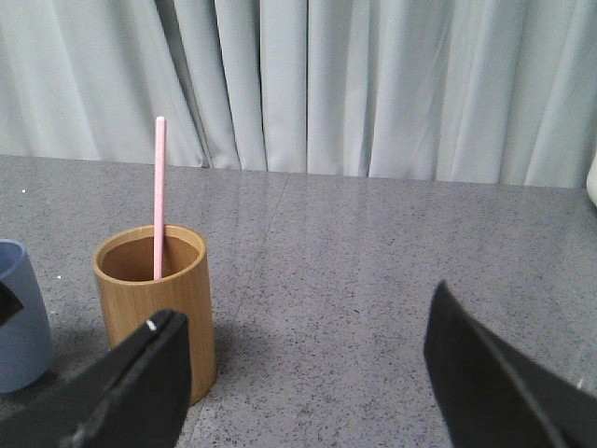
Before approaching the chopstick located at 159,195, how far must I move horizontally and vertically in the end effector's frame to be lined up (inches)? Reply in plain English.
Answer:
Move 4.4 inches left and 1.7 inches down.
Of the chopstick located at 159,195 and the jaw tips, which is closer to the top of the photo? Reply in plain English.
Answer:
The chopstick located at 159,195 is closer to the top edge than the jaw tips.
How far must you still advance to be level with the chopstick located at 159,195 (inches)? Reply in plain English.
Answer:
It's 9.8 inches.
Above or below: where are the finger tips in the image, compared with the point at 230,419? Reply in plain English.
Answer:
In the image, the finger tips are above the point at 230,419.
